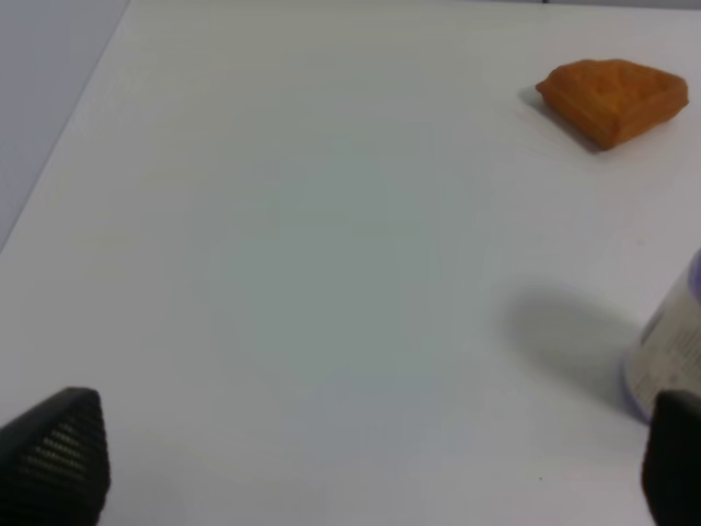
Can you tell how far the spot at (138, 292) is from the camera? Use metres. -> 0.439 m
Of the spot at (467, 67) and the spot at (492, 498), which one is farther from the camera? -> the spot at (467, 67)
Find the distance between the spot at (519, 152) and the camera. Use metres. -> 0.519 m
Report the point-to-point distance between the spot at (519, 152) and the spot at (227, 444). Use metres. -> 0.310 m
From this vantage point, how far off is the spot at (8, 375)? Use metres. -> 0.405 m
